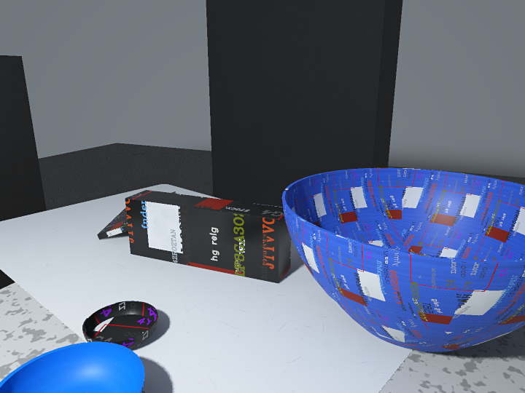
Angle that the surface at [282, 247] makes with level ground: 90°
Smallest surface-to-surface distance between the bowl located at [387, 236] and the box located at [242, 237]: 20 mm
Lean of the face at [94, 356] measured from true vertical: 26°
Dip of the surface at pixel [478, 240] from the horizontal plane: 58°
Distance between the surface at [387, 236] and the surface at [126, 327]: 277 mm
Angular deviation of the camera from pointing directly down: 73°
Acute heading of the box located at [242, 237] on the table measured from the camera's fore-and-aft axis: 67°
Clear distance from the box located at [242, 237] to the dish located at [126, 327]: 101 mm
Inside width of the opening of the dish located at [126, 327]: 57 mm
